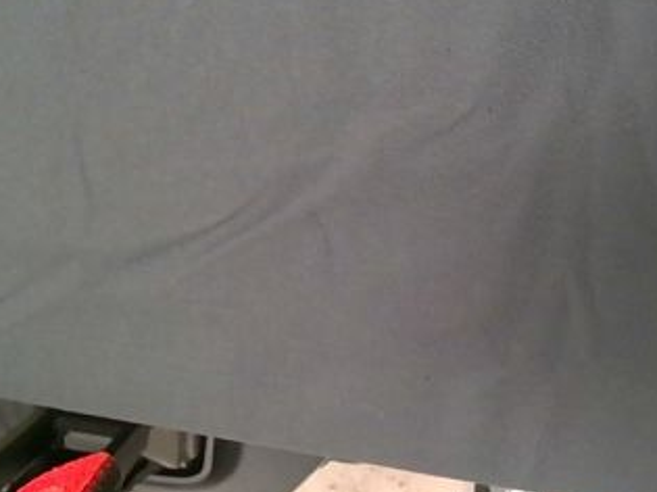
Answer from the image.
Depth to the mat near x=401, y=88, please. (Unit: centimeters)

24.9 centimeters

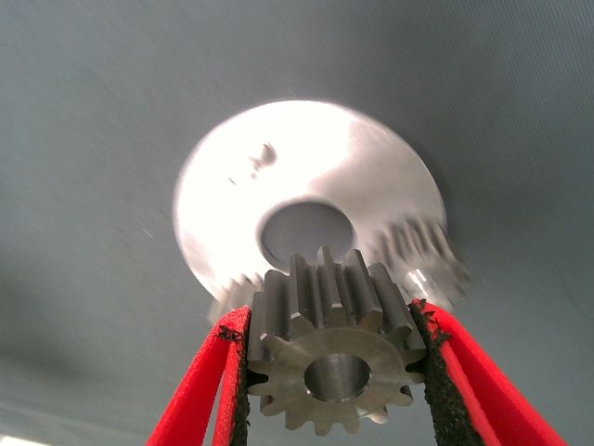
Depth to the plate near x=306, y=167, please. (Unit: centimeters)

17.0 centimeters

